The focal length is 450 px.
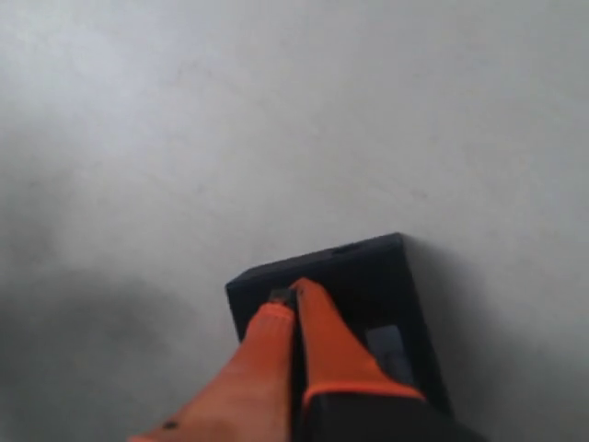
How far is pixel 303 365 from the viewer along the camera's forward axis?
106mm

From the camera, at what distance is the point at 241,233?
152 mm

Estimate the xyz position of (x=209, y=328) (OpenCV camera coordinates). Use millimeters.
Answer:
(-30, 44, 158)

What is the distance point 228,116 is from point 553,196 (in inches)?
3.96

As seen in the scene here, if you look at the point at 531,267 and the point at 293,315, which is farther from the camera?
the point at 531,267

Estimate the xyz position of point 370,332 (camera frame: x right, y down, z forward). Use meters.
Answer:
(0.020, 0.034, 0.119)

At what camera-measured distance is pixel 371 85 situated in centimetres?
13.8

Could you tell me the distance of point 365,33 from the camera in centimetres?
13.8

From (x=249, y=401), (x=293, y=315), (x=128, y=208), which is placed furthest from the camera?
(x=128, y=208)

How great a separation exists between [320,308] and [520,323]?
0.068 meters

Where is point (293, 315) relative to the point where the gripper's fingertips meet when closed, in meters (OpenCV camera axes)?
(-0.002, -0.009, -0.020)

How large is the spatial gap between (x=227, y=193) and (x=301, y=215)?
2.6 centimetres

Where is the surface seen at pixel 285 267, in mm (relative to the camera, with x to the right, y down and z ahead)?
(-2, 18, 126)

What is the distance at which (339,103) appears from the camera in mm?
141

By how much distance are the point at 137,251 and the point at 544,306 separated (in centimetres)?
13.2

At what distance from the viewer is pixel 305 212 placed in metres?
0.146

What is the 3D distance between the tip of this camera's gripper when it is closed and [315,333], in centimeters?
2.9

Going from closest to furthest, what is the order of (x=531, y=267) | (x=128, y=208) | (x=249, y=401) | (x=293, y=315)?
(x=249, y=401), (x=293, y=315), (x=531, y=267), (x=128, y=208)

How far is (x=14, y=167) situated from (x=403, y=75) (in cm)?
14.5

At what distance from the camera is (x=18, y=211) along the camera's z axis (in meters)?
0.174

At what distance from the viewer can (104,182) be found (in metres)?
0.164

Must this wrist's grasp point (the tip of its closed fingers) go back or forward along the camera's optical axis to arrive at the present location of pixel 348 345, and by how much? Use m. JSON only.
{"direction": "back", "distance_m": 0.033}

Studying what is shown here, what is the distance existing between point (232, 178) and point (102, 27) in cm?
7.0

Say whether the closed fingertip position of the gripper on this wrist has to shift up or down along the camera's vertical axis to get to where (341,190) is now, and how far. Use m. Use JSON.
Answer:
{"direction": "up", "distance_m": 0.037}

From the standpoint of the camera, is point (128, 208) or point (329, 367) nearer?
point (329, 367)

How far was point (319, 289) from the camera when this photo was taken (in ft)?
0.378
